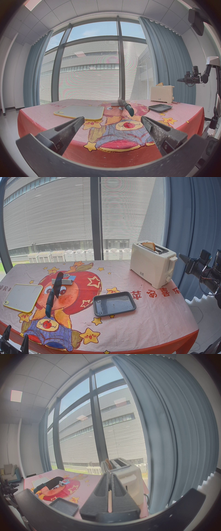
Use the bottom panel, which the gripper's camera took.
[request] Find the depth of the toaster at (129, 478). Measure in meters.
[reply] Maybe 0.144 m.
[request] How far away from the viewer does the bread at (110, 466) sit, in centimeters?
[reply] Somewhere near 22.4 cm.
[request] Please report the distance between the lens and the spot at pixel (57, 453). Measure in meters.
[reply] 1.304 m from the camera.
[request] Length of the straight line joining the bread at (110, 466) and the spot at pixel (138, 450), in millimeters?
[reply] I'd say 563 mm.
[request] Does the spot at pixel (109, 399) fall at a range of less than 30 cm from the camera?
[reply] No
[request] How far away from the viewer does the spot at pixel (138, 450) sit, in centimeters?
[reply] The spot at pixel (138, 450) sits about 67.6 cm away.
